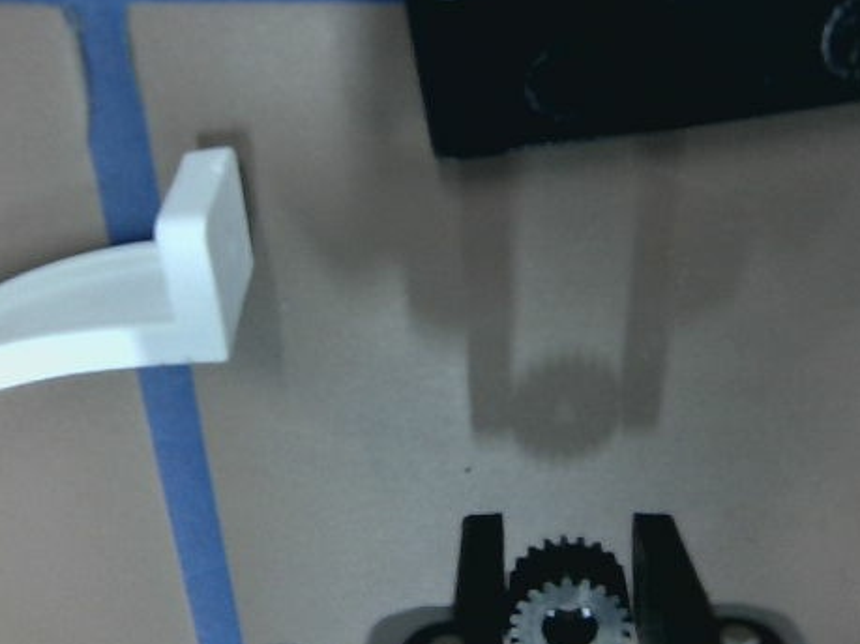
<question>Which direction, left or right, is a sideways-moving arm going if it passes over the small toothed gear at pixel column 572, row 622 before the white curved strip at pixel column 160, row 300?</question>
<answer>left</answer>
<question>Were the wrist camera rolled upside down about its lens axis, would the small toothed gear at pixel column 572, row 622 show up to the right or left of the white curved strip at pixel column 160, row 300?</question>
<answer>left</answer>
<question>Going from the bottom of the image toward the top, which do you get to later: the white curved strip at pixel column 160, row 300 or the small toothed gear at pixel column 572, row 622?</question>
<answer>the white curved strip</answer>
